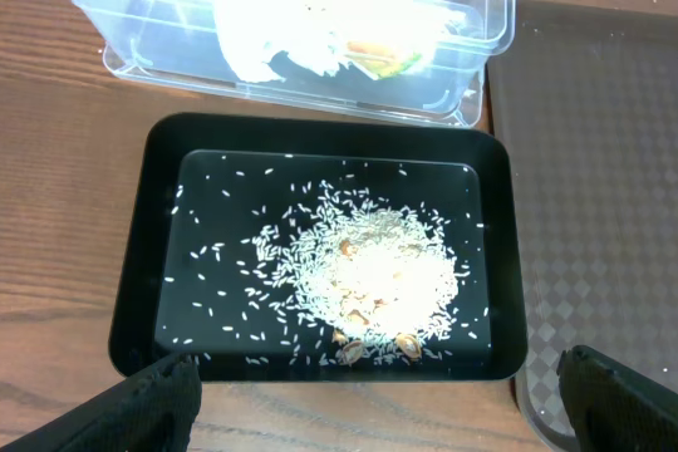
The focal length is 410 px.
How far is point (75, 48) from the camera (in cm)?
34.9
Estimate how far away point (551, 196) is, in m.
0.355
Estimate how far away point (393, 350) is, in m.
0.302
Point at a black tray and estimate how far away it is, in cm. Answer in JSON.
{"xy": [204, 146], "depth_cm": 32.7}
